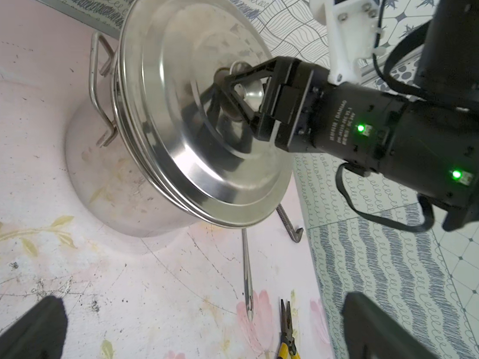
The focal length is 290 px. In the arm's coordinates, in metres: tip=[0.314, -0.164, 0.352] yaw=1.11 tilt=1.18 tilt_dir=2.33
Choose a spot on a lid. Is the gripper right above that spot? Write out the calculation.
Lid: pixel (222, 173)
Spot straight below the gripper: (3, 339)
Error right in the picture ≈ 0.113 m
Error up in the picture ≈ 0.131 m
Picture right, in the arm's axes = (cos(yaw), sin(yaw)) = (cos(1.11), sin(1.11)) = (0.445, 0.896)
Picture up, in the arm's axes = (-sin(yaw), cos(yaw)) = (-0.896, 0.445)
Move = error right × picture right + error up × picture up = 0.113 × (0.445, 0.896) + 0.131 × (-0.896, 0.445) = (-0.067, 0.160) m
Target = tip + move = (0.314, -0.164) + (-0.067, 0.160) = (0.247, -0.004) m
Length of the move = √((-0.067)² + 0.160²) = 0.173 m
Lined up (within 0.02 m)? 0.173 ≥ 0.02, so no
